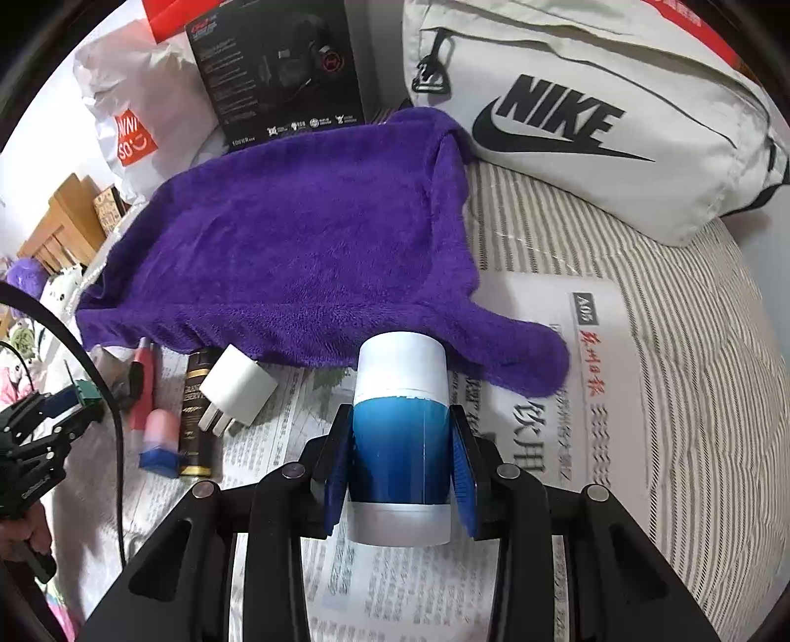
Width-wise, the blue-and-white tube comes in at 31 millimeters.
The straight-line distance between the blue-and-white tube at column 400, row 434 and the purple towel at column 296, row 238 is 165 millimeters.
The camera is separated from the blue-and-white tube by 89 millimeters.
